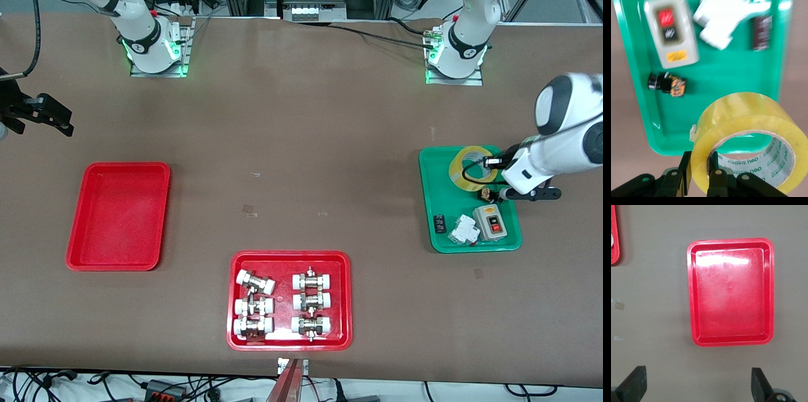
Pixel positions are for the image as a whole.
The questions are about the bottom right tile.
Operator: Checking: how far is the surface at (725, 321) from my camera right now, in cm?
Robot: ~59.8 cm
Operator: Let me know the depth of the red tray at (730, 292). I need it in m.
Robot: ~0.585 m
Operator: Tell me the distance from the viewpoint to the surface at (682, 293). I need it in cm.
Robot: ~59.1 cm
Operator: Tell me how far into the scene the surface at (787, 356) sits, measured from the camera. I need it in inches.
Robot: ~24.0 in
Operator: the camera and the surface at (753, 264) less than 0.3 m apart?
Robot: no
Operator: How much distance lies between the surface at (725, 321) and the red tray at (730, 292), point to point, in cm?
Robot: ~9.9 cm
